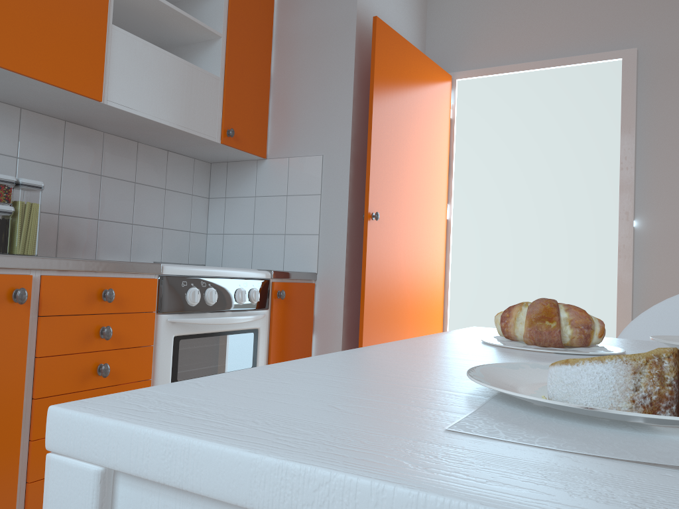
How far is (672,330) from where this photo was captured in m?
1.06

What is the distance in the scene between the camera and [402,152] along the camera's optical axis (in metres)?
2.86

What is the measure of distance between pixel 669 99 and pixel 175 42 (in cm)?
238

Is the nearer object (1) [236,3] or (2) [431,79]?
(1) [236,3]

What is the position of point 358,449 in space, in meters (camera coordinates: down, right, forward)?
(0.09, 0.02, 0.25)

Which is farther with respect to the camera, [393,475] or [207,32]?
[207,32]

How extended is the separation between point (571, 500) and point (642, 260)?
305 centimetres

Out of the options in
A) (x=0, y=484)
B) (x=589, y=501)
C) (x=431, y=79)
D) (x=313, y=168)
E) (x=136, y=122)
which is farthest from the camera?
(x=431, y=79)

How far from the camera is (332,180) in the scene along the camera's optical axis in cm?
271

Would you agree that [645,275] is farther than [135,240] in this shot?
Yes

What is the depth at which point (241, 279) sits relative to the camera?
87.3 inches

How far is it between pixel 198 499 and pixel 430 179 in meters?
2.96

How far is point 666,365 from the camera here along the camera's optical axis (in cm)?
33

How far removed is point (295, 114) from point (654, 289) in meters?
1.93

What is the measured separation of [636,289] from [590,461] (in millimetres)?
2991

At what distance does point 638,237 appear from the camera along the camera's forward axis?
114 inches

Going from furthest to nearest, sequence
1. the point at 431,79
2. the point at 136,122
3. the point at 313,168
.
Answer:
the point at 431,79 → the point at 313,168 → the point at 136,122

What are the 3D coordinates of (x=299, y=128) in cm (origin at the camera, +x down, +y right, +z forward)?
(-57, -11, 282)

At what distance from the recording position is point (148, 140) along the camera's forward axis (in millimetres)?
2595

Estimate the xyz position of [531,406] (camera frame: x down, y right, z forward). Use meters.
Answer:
(0.10, 0.13, 0.36)

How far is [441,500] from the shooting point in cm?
20

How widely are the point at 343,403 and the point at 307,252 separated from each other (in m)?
2.40

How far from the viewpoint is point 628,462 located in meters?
0.25
